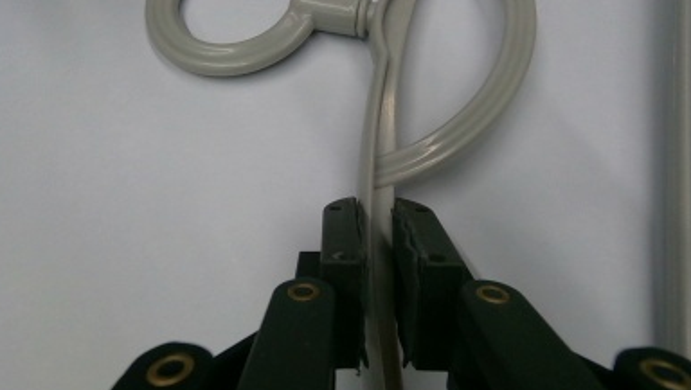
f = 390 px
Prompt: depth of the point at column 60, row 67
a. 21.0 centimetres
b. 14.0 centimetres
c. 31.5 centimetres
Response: b

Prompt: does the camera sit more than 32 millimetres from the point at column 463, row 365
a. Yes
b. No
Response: a

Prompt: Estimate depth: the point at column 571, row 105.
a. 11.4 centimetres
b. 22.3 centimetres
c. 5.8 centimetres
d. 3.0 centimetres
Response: a

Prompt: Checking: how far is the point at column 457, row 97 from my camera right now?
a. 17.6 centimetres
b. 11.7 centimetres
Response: b

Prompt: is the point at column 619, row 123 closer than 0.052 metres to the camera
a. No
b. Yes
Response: a

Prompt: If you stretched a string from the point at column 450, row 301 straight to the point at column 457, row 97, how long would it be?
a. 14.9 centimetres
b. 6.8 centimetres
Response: b

